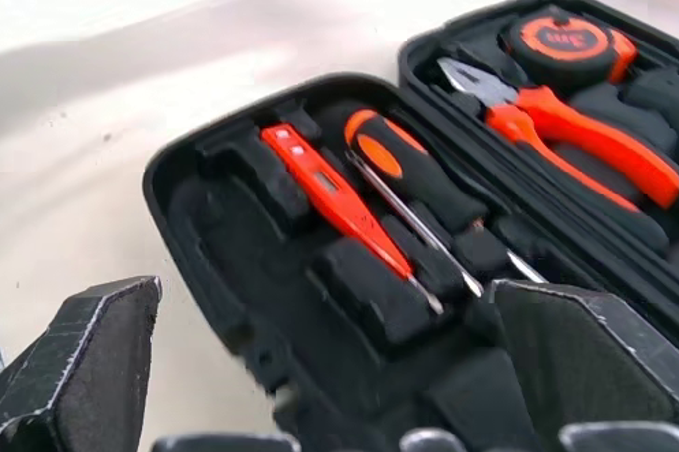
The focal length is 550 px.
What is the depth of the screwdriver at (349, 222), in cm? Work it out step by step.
Real size ~ 1.6 cm
Edges: (340, 232), (366, 207)
Size in the image = sqrt((366 - 340)**2 + (232 - 207)**2) = 36 px
Depth = focal length * real size / size in the image = 550 * 1.6 / 36 = 24.4 cm
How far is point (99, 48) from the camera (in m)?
0.352
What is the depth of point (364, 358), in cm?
21.1
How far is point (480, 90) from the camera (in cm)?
28.0
